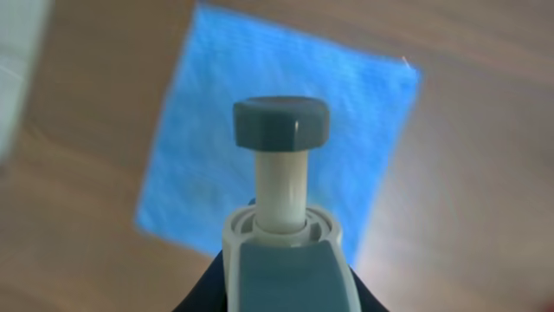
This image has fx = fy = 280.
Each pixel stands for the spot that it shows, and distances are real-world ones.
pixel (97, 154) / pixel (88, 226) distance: 10.0 cm.
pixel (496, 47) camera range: 35.4 cm.
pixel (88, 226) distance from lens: 38.1 cm.
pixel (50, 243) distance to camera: 38.5 cm.
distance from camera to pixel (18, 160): 38.0 cm.
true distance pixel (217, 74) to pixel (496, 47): 35.8 cm.
